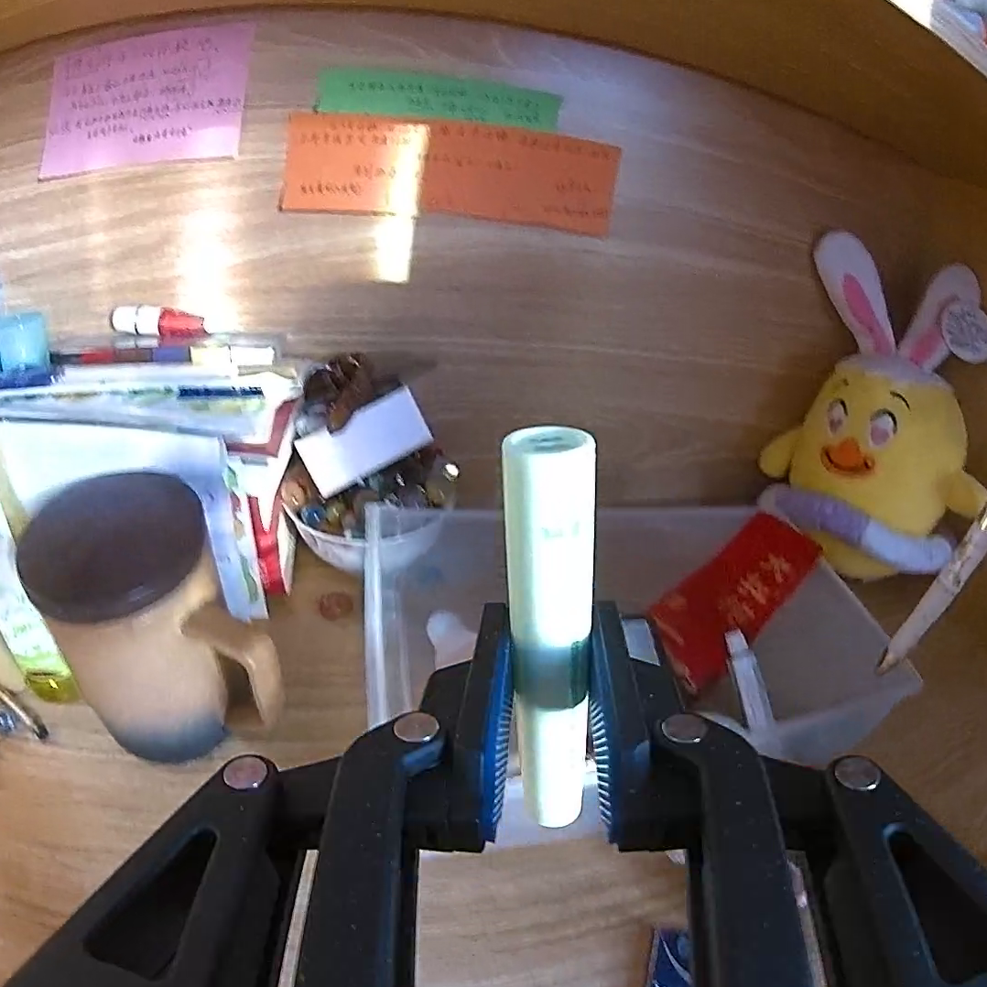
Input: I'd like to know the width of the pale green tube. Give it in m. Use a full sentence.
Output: The pale green tube is roughly 0.015 metres across.
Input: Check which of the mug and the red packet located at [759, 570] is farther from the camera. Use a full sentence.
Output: Comparing the mug with the red packet located at [759, 570], the object at greater depth is the red packet.
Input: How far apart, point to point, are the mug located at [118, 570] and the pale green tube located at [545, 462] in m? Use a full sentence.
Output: Taking depth into account, the mug located at [118, 570] and the pale green tube located at [545, 462] are 0.174 metres apart.
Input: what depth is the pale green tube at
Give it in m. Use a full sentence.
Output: Relative to the camera, the pale green tube sits at a depth of 0.090 metres.
